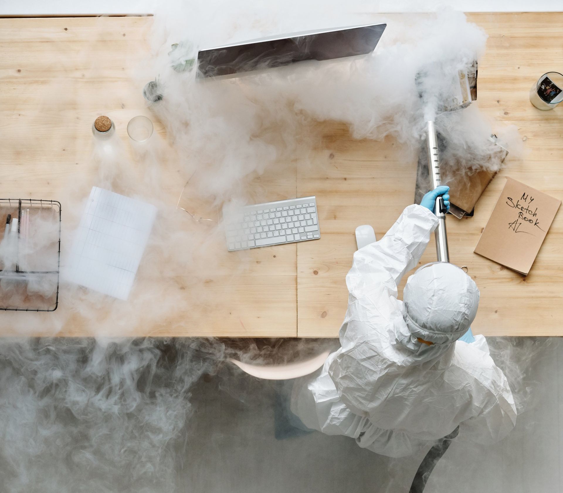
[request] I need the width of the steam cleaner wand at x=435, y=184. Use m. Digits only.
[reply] 0.03
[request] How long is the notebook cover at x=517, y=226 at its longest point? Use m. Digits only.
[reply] 0.25
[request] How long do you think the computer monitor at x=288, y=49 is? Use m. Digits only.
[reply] 0.51
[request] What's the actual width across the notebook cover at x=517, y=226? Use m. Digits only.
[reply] 0.18
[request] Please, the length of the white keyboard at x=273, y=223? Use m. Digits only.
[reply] 0.28
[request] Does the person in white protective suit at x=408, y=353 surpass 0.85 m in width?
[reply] no
